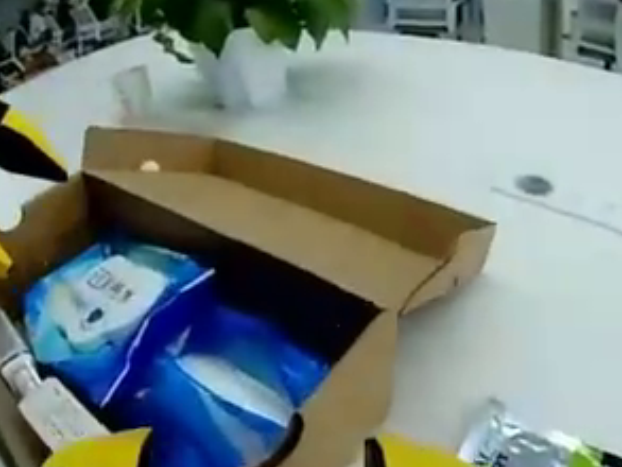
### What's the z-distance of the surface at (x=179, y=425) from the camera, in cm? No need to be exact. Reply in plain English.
The surface at (x=179, y=425) has a depth from the camera of 18 cm.

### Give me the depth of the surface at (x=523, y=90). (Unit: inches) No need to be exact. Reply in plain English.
From the viewpoint of this photo, the surface at (x=523, y=90) is 26 in away.

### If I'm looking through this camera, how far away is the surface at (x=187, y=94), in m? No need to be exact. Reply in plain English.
The distance from the camera to the surface at (x=187, y=94) is 0.79 m.

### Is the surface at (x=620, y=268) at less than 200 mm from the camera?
No

